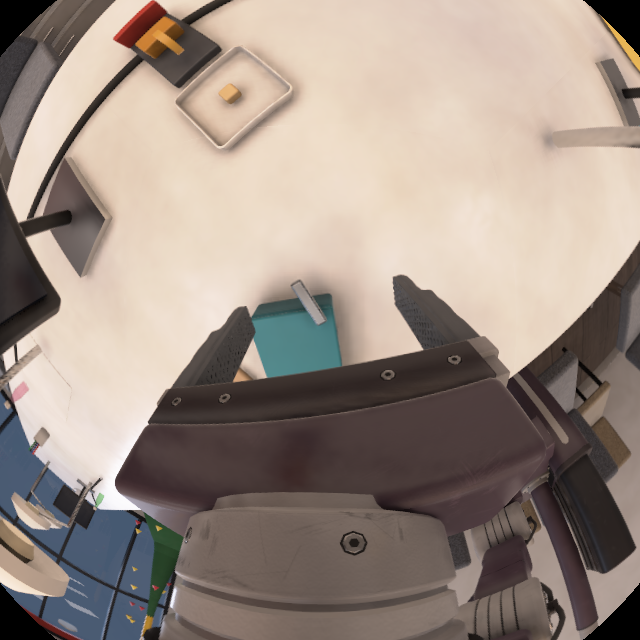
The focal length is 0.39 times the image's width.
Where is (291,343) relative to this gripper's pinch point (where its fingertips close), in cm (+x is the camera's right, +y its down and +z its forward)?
(-3.1, 3.6, 7.8)

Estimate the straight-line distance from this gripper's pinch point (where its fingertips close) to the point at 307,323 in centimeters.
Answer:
7.0

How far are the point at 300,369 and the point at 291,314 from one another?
0.225 feet

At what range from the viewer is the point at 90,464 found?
65.4cm

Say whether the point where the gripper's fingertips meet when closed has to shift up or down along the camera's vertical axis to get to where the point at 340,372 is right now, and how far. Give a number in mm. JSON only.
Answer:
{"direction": "down", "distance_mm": 27}

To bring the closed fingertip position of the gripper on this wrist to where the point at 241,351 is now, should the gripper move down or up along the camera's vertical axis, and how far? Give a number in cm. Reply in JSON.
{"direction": "down", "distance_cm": 3.2}

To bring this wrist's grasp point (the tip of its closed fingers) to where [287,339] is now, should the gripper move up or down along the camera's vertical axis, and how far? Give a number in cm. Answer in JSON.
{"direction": "down", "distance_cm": 3.2}

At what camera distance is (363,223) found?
0.250 m

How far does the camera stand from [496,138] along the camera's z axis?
7.45 inches

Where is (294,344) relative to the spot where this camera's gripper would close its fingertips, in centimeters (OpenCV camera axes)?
(-2.8, 3.7, 7.8)

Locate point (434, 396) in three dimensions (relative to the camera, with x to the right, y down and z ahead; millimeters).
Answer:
(28, 19, 55)

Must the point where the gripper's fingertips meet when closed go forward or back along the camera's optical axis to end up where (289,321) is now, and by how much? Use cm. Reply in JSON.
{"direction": "forward", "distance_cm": 6.6}

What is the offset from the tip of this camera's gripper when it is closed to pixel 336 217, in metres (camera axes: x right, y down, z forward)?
(0.017, -0.097, 0.062)

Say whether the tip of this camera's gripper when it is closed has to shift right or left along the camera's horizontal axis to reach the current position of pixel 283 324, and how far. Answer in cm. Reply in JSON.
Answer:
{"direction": "left", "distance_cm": 3.8}

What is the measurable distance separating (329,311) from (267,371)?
0.339 feet

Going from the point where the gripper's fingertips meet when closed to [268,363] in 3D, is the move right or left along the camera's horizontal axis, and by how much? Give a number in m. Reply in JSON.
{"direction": "left", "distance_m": 0.059}

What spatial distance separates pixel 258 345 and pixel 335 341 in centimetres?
8.3

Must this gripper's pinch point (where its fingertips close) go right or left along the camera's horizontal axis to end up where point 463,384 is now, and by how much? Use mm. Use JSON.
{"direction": "right", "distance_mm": 37}

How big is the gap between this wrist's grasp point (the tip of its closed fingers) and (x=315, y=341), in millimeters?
84

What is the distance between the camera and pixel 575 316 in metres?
0.289
